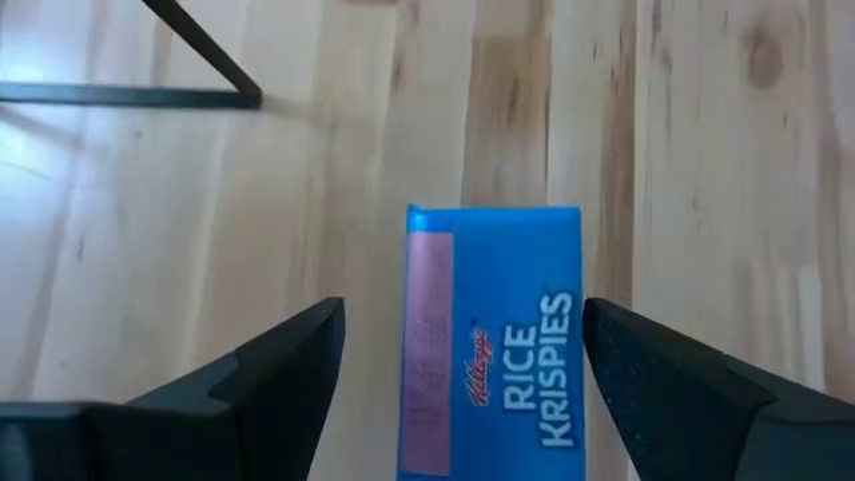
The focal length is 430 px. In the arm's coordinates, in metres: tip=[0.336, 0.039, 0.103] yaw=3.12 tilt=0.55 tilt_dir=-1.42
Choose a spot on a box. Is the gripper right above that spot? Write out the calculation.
Box: pixel (490, 365)
Spot straight below the gripper: (470, 319)
Error right in the image ≈ 0.004 m
Error up in the image ≈ -0.011 m
Image right, in the arm's axes = (cos(yaw), sin(yaw)) = (cos(3.12), sin(3.12)) = (-1.000, 0.022)
Image up, in the arm's axes = (-sin(yaw), cos(yaw)) = (-0.022, -1.000)
Move = error right × image right + error up × image up = 0.004 × (-1.000, 0.022) + (-0.011) × (-0.022, -1.000) = (-0.004, 0.011) m
Target = tip + move = (0.336, 0.039) + (-0.004, 0.011) = (0.332, 0.050) m
Distance to move = √((-0.004)² + 0.011²) = 0.012 m
Lined up (within 0.02 m)? 0.012 < 0.02, so yes
